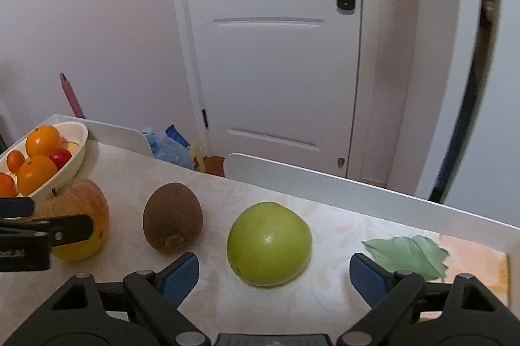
> depth check: the red fruit located at (60, 156) vs the green fruit located at (269, 240), which is farther
red fruit
> the green fruit located at (269, 240) how wide
Give it in centimetres. Leave out the unit.
5.4
> depth of the brown kiwi
Give it in centimetres. Leave out the unit.
19.8
